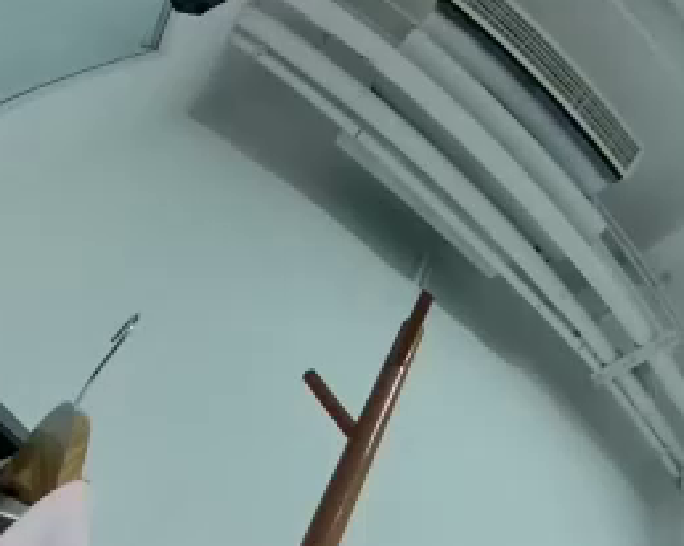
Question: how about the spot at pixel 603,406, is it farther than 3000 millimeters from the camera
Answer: no

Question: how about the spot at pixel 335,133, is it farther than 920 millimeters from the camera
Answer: yes

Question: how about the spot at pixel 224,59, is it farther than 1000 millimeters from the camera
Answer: yes

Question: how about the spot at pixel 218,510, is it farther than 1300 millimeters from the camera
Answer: no

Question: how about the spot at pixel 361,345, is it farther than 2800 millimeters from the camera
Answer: no

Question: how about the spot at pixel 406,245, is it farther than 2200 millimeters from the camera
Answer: no

